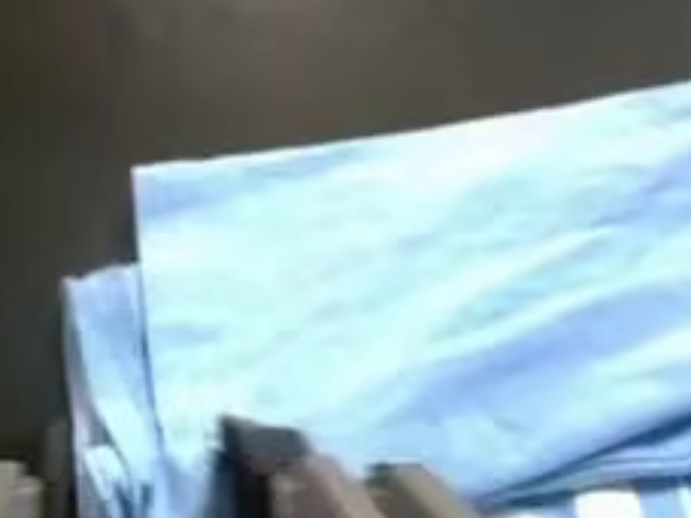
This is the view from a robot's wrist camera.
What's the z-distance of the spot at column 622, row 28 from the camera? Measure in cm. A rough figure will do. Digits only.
39
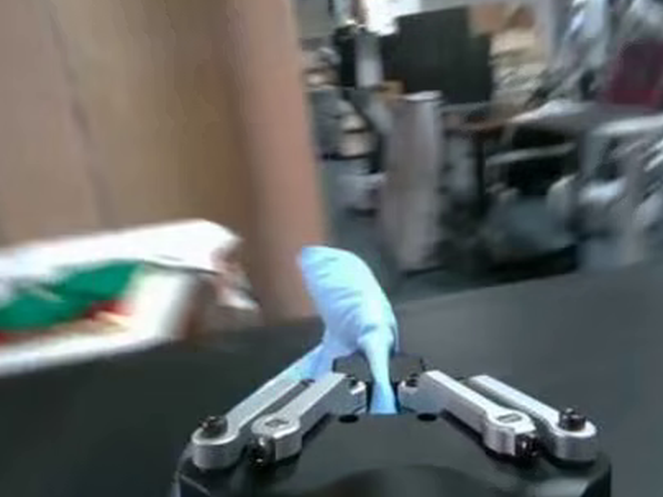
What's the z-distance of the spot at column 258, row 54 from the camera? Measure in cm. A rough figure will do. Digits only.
159
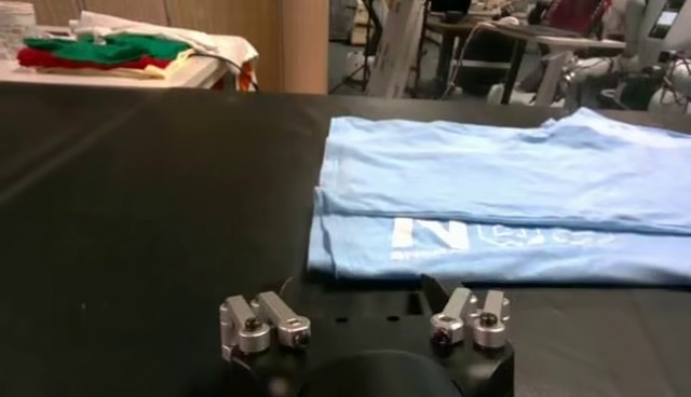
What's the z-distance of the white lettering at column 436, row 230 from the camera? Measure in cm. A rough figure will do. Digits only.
29
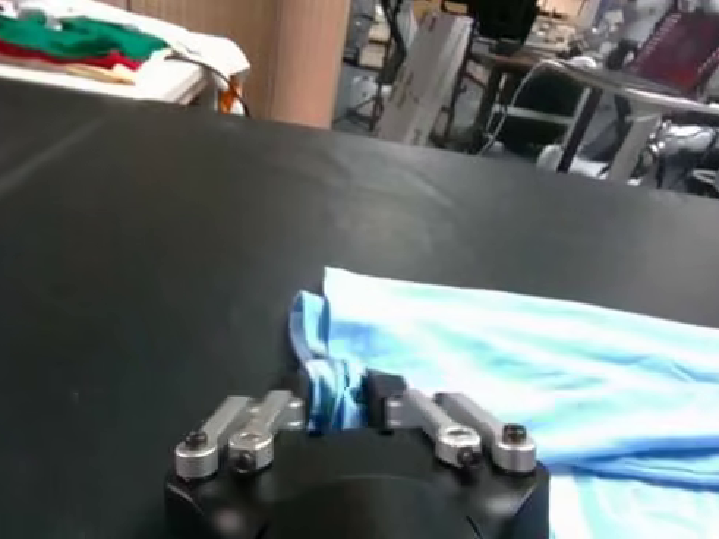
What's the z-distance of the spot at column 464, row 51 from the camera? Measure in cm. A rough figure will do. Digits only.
217
